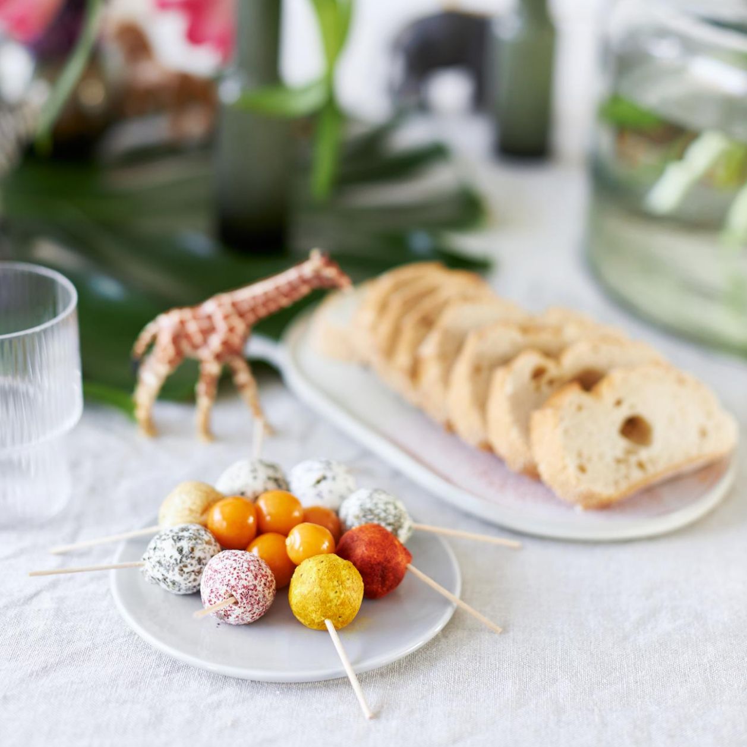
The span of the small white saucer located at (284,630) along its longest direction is 148 millimeters.
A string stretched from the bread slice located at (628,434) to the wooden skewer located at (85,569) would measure 270 millimeters.
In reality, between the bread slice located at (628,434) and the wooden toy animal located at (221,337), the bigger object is the wooden toy animal.
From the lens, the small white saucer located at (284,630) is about 607 millimeters away.
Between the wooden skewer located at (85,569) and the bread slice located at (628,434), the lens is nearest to the wooden skewer.
